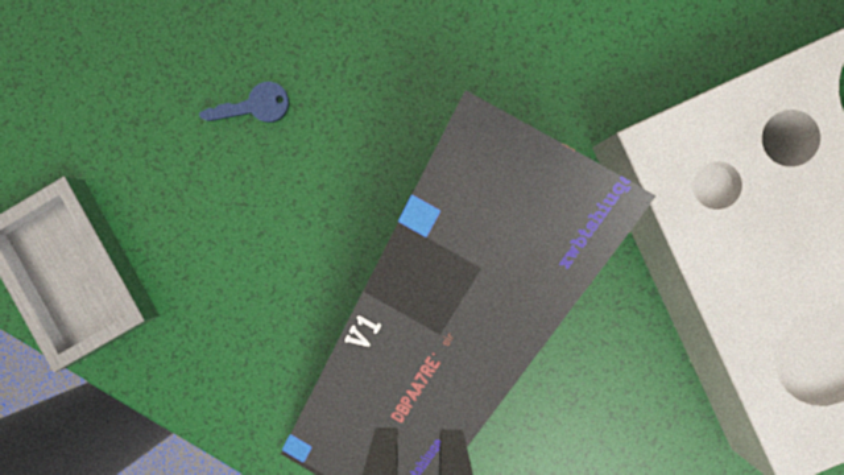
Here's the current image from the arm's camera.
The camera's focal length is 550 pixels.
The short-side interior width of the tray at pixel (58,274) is 0.038 meters.
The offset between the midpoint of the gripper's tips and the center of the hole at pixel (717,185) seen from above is 0.129 meters.
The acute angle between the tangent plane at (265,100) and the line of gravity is 90 deg.
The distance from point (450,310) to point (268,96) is 0.136 meters.
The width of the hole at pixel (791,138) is 0.023 meters.
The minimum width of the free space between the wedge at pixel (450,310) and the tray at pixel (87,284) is 0.084 meters.
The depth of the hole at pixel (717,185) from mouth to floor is 0.007 meters.
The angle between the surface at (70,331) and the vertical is 90 deg.
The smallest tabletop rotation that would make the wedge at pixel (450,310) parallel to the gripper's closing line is 62 deg.
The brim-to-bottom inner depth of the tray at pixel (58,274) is 0.008 meters.
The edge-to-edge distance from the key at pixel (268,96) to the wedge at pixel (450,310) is 0.078 meters.
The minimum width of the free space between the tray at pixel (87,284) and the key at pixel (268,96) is 0.066 meters.
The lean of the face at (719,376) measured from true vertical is 0 deg.
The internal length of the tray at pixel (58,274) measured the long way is 0.064 meters.
